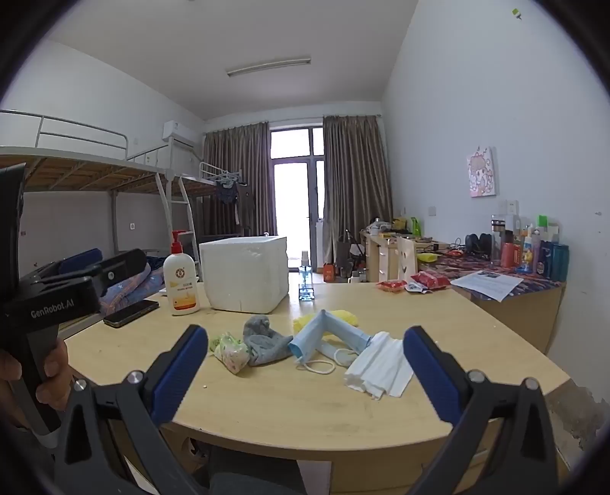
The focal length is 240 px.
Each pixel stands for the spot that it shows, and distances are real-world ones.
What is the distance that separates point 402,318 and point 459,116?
1626 millimetres

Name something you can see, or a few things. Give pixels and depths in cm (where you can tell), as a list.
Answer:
- mask (328, 335)
- tissue pack (231, 352): 27.6 cm

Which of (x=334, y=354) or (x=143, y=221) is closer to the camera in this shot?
(x=334, y=354)

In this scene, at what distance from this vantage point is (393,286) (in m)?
0.603

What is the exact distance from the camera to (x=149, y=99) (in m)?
2.190

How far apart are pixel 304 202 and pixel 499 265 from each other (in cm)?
340.7

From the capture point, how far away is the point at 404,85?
2.041 metres

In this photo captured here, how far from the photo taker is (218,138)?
12.157 ft

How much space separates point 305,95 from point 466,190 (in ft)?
10.415

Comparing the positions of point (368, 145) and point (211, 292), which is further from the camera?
point (368, 145)

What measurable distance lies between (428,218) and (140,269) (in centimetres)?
241.0

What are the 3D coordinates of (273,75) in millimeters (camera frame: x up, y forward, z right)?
(2655, 2582, -459)

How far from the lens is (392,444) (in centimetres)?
15.6

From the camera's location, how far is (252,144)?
366.2 cm

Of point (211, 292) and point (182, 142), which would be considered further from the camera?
point (182, 142)

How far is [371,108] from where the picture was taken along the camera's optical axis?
3371 millimetres

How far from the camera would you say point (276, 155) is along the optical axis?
3.834m

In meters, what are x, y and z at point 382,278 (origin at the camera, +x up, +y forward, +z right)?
(-0.170, 1.999, 0.683)
